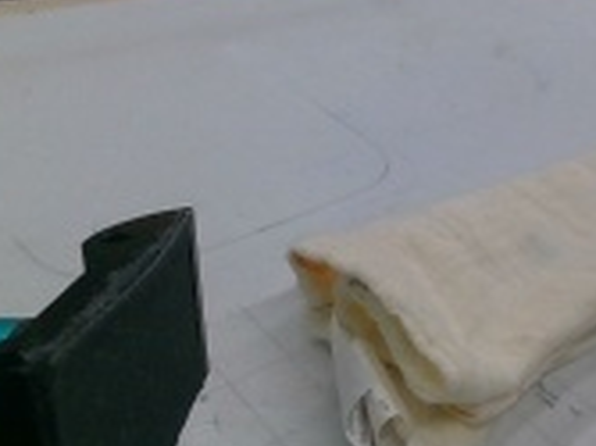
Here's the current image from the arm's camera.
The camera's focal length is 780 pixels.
pixel of the cloth = (554,272)
